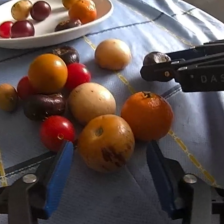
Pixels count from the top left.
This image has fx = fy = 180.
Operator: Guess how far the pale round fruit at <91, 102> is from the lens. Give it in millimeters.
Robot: Around 153 mm.
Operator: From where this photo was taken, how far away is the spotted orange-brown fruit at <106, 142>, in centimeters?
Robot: Looks like 11.8 cm.
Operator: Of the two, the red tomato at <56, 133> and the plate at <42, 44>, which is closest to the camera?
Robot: I'd say the red tomato.
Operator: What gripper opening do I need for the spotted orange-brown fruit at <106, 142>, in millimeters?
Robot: That'd be about 42 mm.
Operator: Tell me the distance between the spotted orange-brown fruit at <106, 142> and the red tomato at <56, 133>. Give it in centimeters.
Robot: It's about 4.2 cm.
